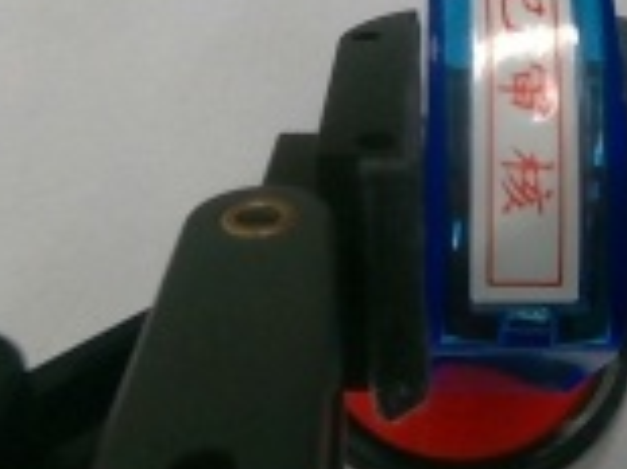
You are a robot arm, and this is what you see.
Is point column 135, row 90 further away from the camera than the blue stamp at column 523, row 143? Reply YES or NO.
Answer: YES
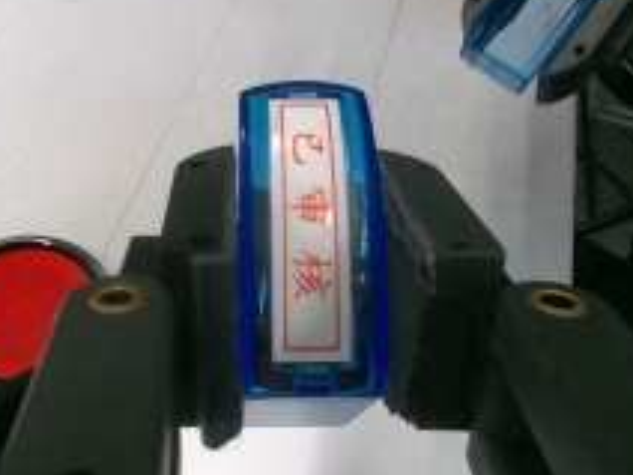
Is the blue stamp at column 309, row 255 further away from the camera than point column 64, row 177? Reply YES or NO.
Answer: NO
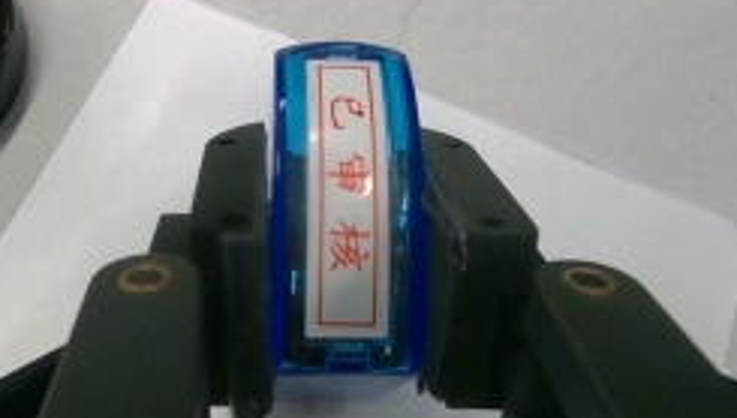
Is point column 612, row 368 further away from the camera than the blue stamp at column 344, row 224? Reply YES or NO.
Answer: NO
